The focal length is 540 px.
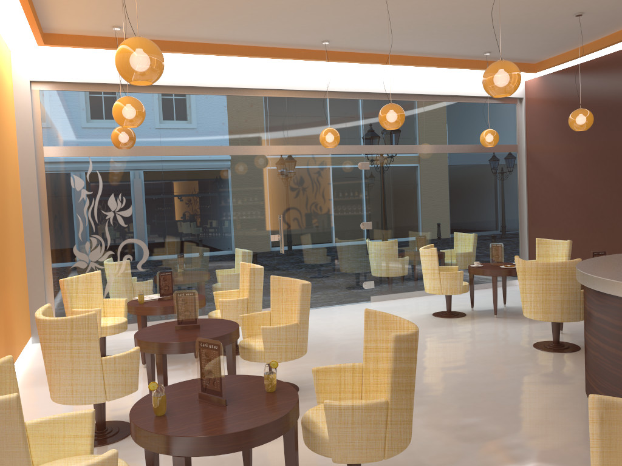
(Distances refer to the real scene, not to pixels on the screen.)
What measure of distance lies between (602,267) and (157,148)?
5.95m

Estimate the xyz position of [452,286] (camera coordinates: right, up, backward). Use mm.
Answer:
(1969, -738, -7480)

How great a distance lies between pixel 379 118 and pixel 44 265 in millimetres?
4897

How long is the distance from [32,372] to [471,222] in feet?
24.0

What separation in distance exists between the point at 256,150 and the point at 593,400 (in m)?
7.01

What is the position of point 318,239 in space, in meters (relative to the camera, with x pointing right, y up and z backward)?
(0.12, -0.11, -8.73)

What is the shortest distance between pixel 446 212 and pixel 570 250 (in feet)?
7.62

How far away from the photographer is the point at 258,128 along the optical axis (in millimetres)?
8315

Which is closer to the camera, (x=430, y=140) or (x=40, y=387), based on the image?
(x=40, y=387)

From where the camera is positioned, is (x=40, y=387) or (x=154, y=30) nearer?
(x=40, y=387)

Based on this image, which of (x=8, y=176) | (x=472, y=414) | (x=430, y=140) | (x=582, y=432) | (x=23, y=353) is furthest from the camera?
(x=430, y=140)

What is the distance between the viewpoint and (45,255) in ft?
24.0

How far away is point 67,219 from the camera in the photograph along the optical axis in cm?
740

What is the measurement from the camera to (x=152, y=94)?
25.4 feet

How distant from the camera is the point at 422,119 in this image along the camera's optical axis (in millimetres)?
9342

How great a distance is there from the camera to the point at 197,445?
241 centimetres

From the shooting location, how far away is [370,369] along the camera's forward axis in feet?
11.0

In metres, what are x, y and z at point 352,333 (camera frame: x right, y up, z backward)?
(0.54, -1.30, -6.99)

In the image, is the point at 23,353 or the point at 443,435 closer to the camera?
the point at 443,435

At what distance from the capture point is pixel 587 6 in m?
6.70

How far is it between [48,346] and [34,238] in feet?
12.9

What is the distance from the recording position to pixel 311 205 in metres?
8.67

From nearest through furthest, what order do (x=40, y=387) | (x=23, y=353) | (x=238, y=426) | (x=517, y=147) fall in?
1. (x=238, y=426)
2. (x=40, y=387)
3. (x=23, y=353)
4. (x=517, y=147)
